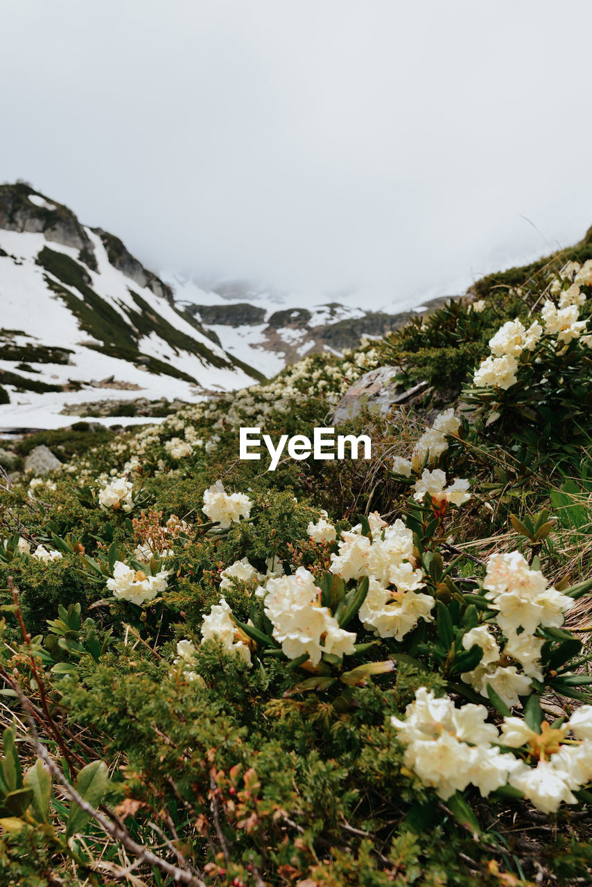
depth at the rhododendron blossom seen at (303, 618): 52.6 cm.
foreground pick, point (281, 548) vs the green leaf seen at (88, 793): The green leaf seen at (88, 793).
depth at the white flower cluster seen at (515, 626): 52.2 cm.
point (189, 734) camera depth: 47.5 cm.
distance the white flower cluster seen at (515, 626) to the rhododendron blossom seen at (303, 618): 22.8 cm.
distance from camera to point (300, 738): 49.4 cm.
